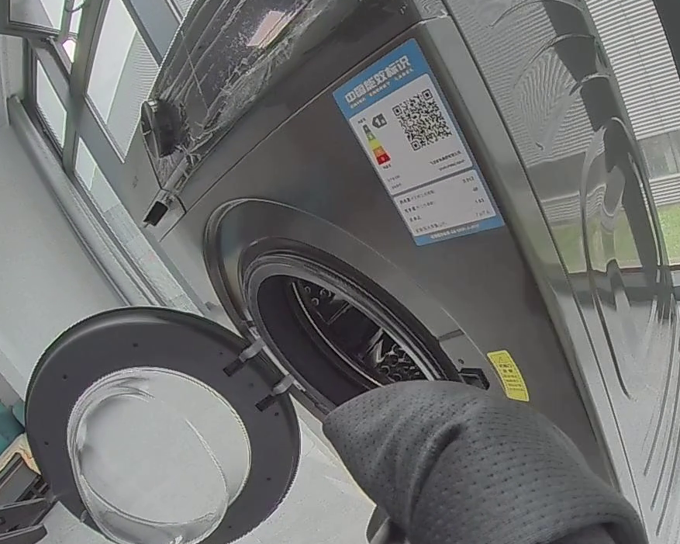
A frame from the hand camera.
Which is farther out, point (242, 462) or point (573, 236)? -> Point (242, 462).
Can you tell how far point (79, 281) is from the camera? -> Around 360.3 cm.
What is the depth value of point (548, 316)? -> Around 22.1 cm.
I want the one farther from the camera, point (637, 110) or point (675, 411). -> Point (637, 110).
